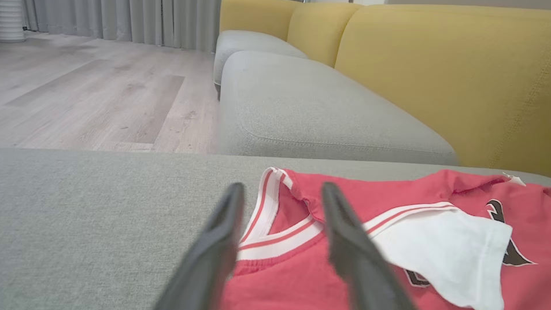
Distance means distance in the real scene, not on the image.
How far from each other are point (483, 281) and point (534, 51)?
0.636 meters

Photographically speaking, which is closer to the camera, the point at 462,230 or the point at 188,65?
the point at 462,230

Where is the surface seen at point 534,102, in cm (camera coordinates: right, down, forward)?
(56.2, -11.6, 58.9)

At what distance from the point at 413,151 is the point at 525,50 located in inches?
12.84

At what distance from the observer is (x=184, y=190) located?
0.289m

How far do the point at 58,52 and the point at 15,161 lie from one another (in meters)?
2.549

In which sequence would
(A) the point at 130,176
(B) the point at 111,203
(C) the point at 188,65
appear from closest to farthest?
(B) the point at 111,203 → (A) the point at 130,176 → (C) the point at 188,65

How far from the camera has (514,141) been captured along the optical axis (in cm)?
62.9

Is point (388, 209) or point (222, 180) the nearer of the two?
point (388, 209)

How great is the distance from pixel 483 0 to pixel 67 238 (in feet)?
4.664

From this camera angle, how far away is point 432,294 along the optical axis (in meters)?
0.190

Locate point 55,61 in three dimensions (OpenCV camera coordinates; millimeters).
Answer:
(-1555, -662, 2010)

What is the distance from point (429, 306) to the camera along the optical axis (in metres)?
0.181

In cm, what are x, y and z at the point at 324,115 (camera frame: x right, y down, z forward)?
(11.2, -9.1, 65.6)

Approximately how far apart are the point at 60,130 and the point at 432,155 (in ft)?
4.371

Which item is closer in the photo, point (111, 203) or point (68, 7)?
point (111, 203)

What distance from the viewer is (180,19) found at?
3.136 m

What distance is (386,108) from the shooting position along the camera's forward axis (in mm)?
801

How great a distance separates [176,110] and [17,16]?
6.436 feet

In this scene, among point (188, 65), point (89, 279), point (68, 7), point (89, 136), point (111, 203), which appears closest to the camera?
point (89, 279)

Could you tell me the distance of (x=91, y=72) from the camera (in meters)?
1.909

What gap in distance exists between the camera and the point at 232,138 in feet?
2.012

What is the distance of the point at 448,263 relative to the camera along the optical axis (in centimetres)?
21.3
